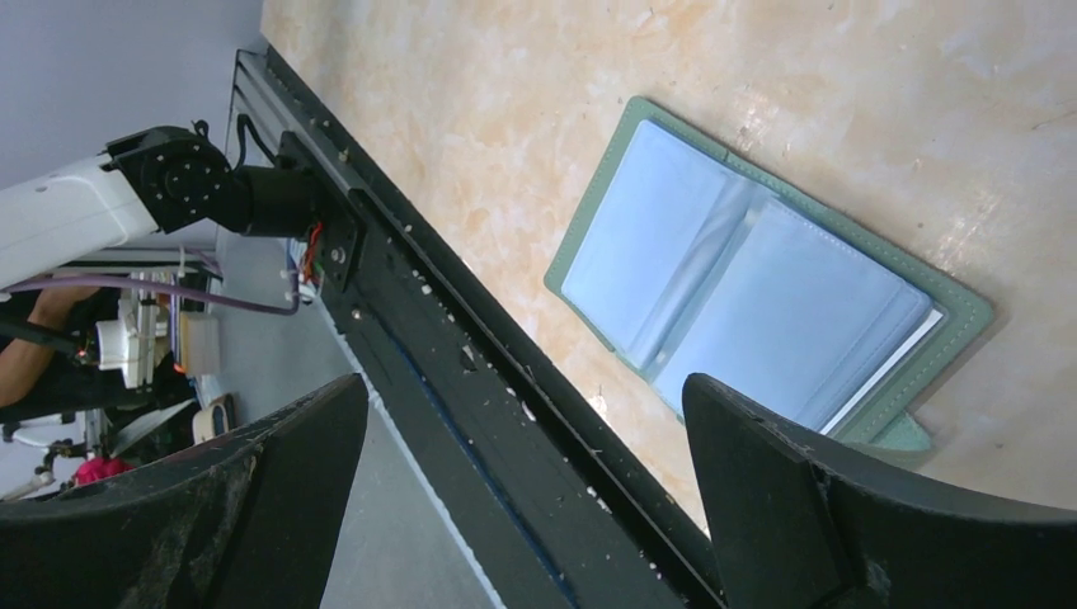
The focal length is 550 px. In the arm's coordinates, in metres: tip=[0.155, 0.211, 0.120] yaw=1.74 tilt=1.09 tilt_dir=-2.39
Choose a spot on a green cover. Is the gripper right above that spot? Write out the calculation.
Green cover: pixel (967, 310)
Spot straight below the gripper: (713, 354)
Gap right in the image ≈ 0.081 m
Gap up in the image ≈ 0.020 m
Image right, in the arm's axes = (cos(yaw), sin(yaw)) = (cos(1.74), sin(1.74)) = (-0.168, 0.986)
Image up, in the arm's axes = (-sin(yaw), cos(yaw)) = (-0.986, -0.168)
Move = gap right × image right + gap up × image up = 0.081 × (-0.168, 0.986) + 0.020 × (-0.986, -0.168) = (-0.033, 0.077) m
New position = tip + move = (0.155, 0.211) + (-0.033, 0.077) = (0.122, 0.288) m
Length of the move = √((-0.033)² + 0.077²) = 0.084 m
Lined up (within 0.02 m)? 0.084 ≥ 0.02, so no
